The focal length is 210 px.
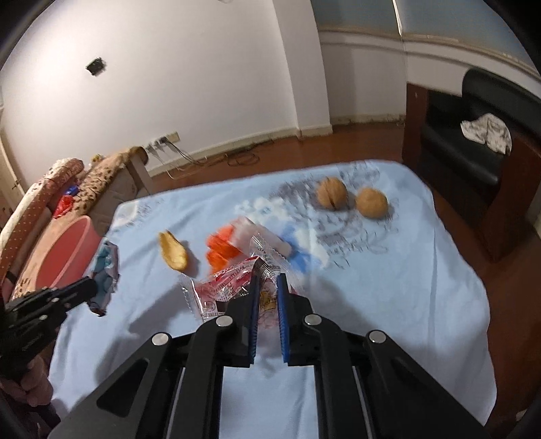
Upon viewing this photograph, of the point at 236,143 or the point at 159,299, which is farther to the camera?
the point at 236,143

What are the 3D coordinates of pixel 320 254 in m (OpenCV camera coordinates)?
(0.050, 0.024, 0.200)

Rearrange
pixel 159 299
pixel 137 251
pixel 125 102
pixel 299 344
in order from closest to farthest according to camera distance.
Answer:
pixel 299 344 < pixel 159 299 < pixel 137 251 < pixel 125 102

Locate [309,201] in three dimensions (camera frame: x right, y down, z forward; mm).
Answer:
(50, -36, 255)

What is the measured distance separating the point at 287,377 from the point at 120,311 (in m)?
0.21

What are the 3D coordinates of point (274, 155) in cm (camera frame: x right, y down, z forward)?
(3.9, -53.8, 145.3)

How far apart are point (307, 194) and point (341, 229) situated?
0.232 ft

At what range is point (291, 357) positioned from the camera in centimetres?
6.3

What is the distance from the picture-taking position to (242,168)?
141.1 cm

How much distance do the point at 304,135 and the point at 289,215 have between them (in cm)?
153.9

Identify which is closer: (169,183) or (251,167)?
(251,167)

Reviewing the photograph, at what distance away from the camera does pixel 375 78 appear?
4.474ft

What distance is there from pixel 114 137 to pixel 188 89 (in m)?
0.83

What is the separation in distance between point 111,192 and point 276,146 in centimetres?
124.8

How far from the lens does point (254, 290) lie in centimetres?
9.7

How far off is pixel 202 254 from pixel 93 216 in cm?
62.3

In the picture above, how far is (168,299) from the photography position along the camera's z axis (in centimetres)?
19.8

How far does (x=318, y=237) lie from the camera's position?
0.704ft

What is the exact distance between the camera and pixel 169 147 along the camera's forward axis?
155.0cm

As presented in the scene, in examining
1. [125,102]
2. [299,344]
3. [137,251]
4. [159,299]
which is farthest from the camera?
[125,102]

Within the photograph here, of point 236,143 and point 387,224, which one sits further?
point 236,143

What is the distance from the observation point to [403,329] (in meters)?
0.13

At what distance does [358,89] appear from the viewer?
4.795 feet
